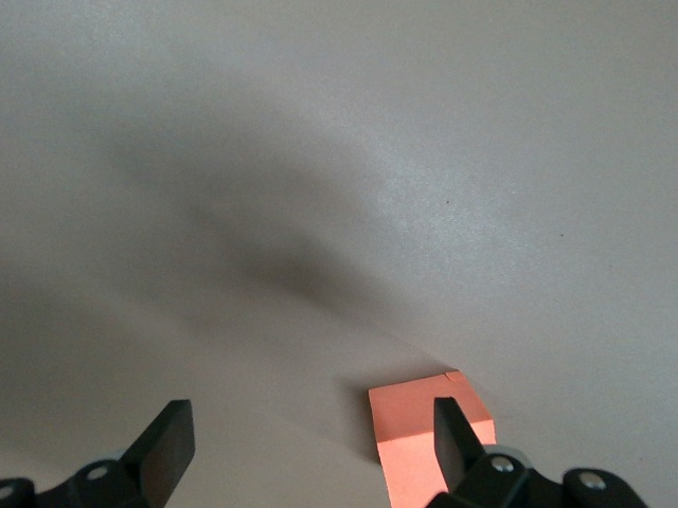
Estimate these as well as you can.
Operator: If we only count the gripper's forward direction, how far is the pink block from the fingertips, in inches?
Robot: Around 2.9 inches
Operator: how much do we translate the arm in the plane at right angles to the fingers to target the pink block
(Unit: inches)
Robot: Right by 1.9 inches; down by 1.5 inches
